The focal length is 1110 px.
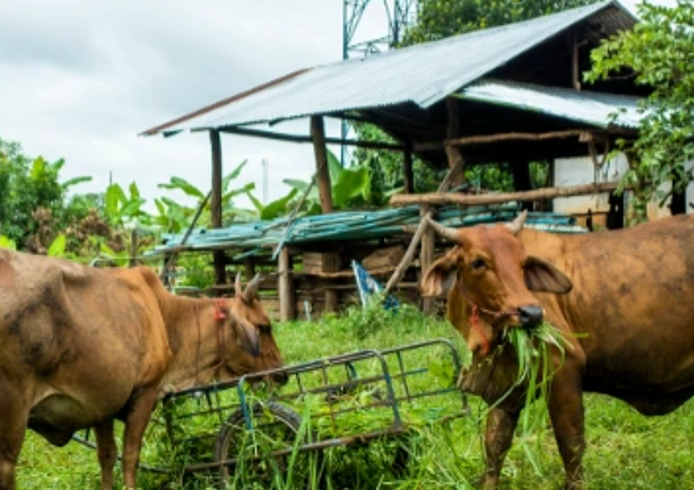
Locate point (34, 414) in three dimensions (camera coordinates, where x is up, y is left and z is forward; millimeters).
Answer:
(-809, 1490, 5271)

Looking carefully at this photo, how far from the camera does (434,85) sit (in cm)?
1310

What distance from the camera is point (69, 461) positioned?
22.8 feet

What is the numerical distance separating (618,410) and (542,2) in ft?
66.9

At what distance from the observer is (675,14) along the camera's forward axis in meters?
9.99

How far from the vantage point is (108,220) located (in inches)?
951

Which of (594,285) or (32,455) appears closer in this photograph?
(594,285)

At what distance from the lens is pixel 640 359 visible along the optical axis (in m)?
5.18

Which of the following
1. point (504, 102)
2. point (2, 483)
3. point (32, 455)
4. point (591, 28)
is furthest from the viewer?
point (591, 28)

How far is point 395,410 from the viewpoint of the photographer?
5.20m

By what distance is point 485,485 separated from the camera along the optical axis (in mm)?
5276

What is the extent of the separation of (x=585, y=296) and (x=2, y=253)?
2720 millimetres

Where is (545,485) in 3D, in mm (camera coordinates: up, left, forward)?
(-1262, -1047, 5748)

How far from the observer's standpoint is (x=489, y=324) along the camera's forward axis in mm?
4989

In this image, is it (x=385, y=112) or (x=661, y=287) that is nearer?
(x=661, y=287)

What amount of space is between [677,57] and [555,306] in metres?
5.58

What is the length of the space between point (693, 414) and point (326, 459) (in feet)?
10.5

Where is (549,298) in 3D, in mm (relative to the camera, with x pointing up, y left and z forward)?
(-254, -955, 5189)

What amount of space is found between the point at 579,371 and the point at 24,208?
66.3 ft

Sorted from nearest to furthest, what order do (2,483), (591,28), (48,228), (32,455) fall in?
1. (2,483)
2. (32,455)
3. (591,28)
4. (48,228)

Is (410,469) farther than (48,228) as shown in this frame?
No

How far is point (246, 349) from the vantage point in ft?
20.2

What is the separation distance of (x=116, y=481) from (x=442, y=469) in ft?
6.54
